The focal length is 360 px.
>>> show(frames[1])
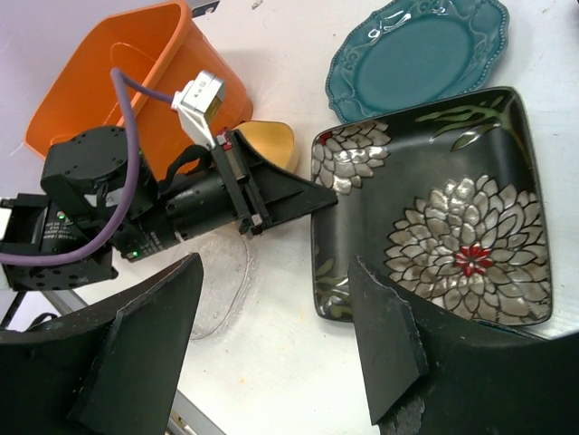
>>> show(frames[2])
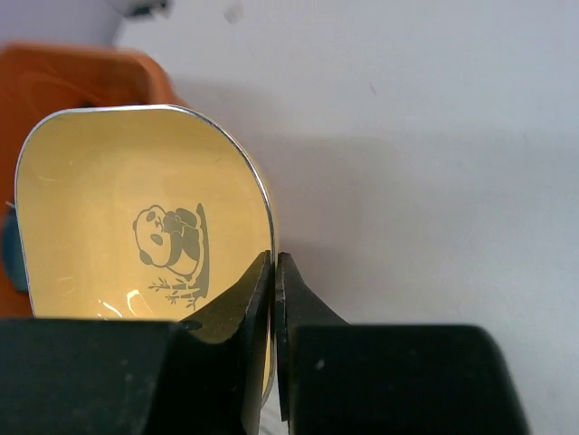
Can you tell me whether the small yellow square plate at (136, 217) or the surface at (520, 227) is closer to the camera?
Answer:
The closer one is the small yellow square plate at (136, 217).
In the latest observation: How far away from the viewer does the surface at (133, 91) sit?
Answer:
About 36.1cm.
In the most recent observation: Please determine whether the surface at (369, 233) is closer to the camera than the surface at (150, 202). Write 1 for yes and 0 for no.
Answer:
0
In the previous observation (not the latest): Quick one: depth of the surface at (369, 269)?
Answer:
12.5cm, roughly.
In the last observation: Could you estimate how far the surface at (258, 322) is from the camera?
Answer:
Maybe 7.9cm.
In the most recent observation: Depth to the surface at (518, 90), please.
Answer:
The camera is 29.5cm from the surface at (518, 90).
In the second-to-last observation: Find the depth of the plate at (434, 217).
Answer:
About 32.2cm.
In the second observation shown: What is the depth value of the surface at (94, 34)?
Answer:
Its depth is about 64.2cm.
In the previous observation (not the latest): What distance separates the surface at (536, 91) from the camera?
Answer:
Its depth is about 32.6cm.
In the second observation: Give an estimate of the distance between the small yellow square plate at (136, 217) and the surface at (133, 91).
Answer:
About 22.8cm.
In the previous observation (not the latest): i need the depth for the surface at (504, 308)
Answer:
It's 26.7cm away.
